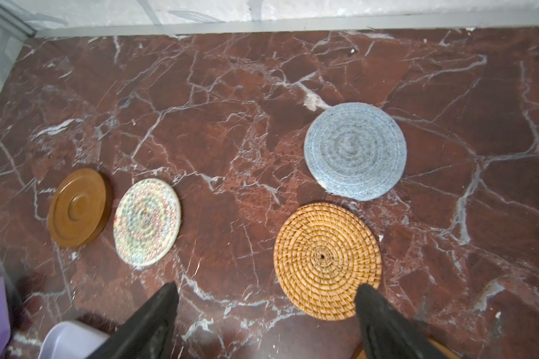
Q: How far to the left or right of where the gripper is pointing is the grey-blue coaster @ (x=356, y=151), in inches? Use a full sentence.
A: The left-right offset of the grey-blue coaster @ (x=356, y=151) with respect to the end effector is 4.2 inches to the right.
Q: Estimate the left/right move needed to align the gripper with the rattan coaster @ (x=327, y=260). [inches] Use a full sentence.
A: The sideways correction needed to align the end effector with the rattan coaster @ (x=327, y=260) is 2.7 inches to the right.
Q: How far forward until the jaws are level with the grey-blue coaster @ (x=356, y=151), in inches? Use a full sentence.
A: The forward distance from the fingertips along the tool axis to the grey-blue coaster @ (x=356, y=151) is 6.3 inches.
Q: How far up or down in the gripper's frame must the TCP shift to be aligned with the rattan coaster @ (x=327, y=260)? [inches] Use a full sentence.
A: The up/down move of the end effector in its own frame that lines it up with the rattan coaster @ (x=327, y=260) is 3.5 inches down.
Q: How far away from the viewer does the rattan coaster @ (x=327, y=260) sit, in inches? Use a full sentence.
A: The rattan coaster @ (x=327, y=260) has a depth from the camera of 8.7 inches.
